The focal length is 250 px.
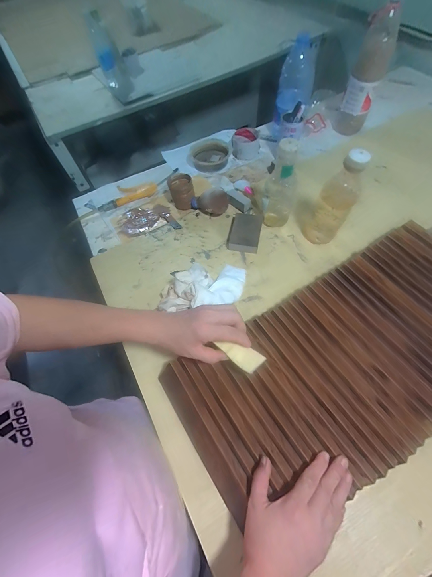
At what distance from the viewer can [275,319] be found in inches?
17.71

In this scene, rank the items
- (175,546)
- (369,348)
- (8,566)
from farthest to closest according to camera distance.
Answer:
(369,348) → (175,546) → (8,566)

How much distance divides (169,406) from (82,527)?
0.26 metres

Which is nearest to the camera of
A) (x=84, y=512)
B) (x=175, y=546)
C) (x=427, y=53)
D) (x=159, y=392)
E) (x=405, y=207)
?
(x=84, y=512)

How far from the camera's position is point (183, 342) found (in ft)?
1.13

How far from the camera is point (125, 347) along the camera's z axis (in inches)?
18.77

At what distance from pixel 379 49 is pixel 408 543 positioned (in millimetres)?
1019

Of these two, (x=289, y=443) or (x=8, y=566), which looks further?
(x=289, y=443)

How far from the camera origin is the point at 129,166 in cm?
136.1

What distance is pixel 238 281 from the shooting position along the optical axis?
0.54 meters

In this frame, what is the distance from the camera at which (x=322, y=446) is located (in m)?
0.35

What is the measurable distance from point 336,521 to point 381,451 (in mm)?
111

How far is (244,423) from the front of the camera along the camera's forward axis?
37.9 centimetres

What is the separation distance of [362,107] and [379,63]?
0.10m

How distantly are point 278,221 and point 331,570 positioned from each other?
2.012 ft

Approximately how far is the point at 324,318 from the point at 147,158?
1.31 metres

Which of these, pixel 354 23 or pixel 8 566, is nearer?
pixel 8 566

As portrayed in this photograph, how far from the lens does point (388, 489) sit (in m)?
0.37

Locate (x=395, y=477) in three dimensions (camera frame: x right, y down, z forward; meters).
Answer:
(0.277, 0.291, 0.380)

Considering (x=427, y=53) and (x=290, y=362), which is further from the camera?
(x=427, y=53)

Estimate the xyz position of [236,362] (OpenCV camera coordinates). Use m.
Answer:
(0.031, 0.111, 0.372)

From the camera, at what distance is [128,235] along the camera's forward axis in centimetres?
65.7

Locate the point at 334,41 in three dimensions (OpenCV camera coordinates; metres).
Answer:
(0.539, -1.126, 1.121)
